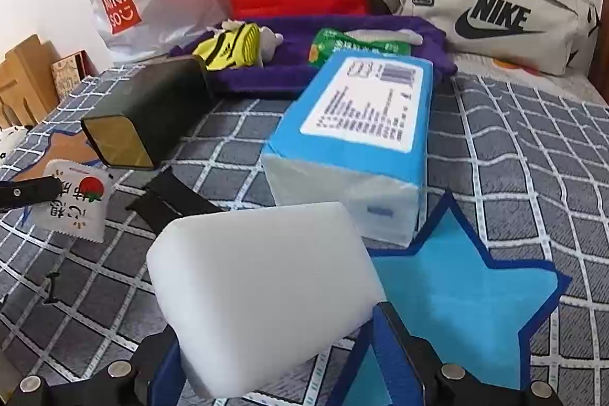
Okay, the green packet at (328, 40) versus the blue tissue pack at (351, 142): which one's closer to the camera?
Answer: the blue tissue pack
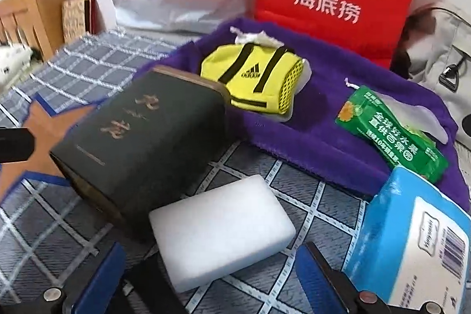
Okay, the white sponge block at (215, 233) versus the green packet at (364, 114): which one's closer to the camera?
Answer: the white sponge block
